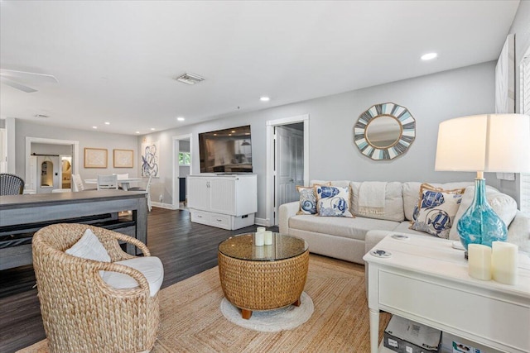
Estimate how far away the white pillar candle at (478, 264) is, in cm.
107.8
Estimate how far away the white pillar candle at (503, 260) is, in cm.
103.2
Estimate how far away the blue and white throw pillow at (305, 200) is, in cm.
339.5
